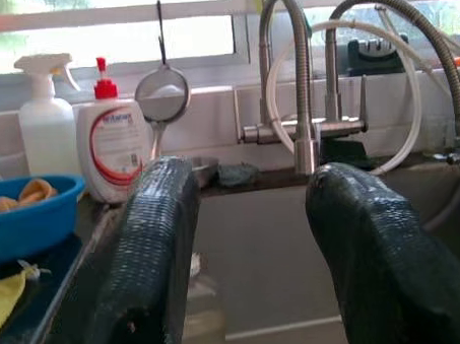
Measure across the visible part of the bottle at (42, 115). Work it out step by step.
Real size: about 6.8 cm
Endpoints: (18, 117), (72, 113)
Size in the image = sqrt((72 - 18)^2 + (117 - 113)^2) = 54 px
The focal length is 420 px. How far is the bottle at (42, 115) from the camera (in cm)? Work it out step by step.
Distance = focal length * real size / size in the image = 420 * 6.8 / 54 = 52.9 cm
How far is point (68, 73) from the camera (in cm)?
53.9
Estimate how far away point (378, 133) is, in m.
0.628
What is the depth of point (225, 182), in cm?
55.3
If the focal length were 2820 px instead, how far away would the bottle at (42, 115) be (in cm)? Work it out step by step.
Distance = focal length * real size / size in the image = 2820 * 6.8 / 54 = 355.1 cm
